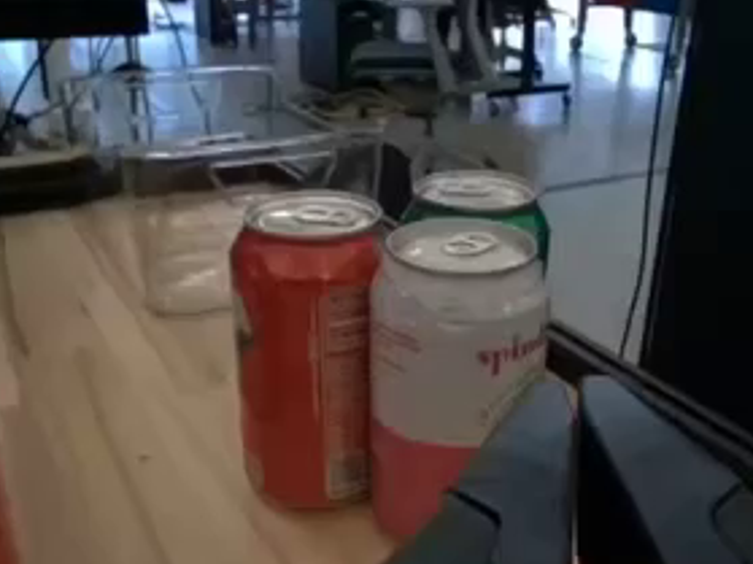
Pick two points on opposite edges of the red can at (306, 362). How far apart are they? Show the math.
True span ≈ 12.5 cm
Edge pixels: (306, 192), (306, 505)
Span in pixels = 505 − 192 = 313 px
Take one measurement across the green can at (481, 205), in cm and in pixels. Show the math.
True span ≈ 5.8 cm
Edge pixels: (417, 185), (548, 227)
Span in pixels = √((548 − 417)² + (227 − 185)²) = 138 px
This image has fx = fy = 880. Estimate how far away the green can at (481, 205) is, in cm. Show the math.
Depth = focal length × true span / span in pixels = 880 × 5.8 / 138 = 37.0 cm
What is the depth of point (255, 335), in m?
0.333
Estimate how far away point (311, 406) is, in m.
0.339
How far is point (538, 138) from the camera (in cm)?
356.7
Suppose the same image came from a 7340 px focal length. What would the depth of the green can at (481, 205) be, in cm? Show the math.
Depth = focal length × true span / span in pixels = 7340 × 5.8 / 138 = 308.5 cm
